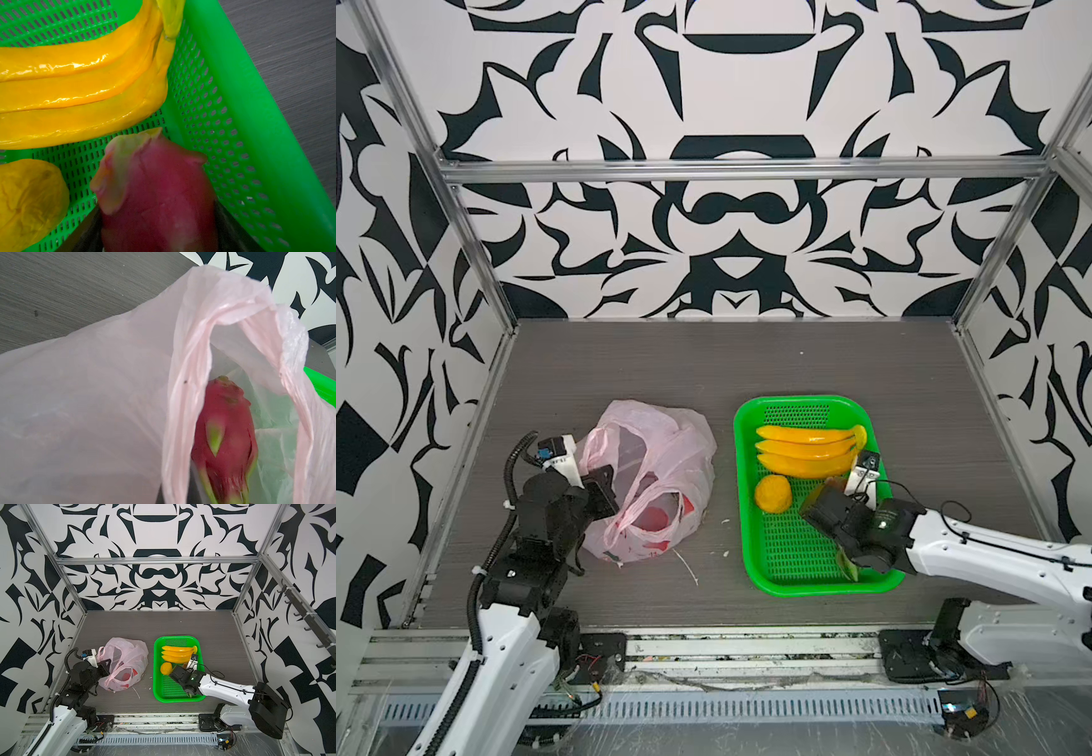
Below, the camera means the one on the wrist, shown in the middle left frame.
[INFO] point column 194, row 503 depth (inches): 2.7
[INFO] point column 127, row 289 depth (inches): 13.1
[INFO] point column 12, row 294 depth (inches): 9.2
